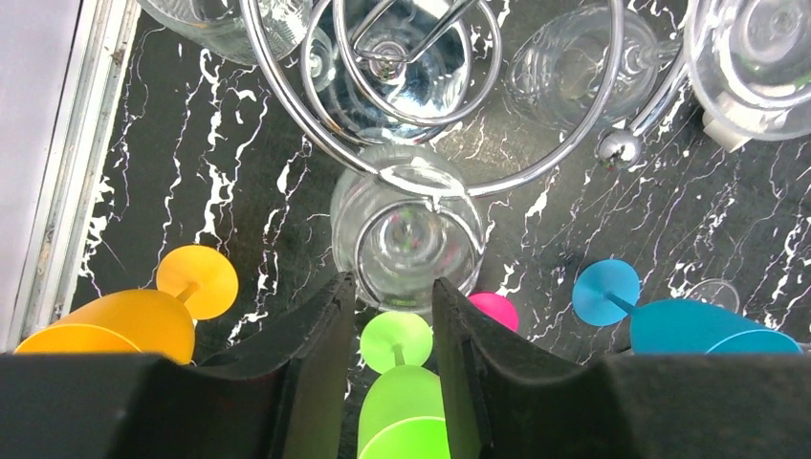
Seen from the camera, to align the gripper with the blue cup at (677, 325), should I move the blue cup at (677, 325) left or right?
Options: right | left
left
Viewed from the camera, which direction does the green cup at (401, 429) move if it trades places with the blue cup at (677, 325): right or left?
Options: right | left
right
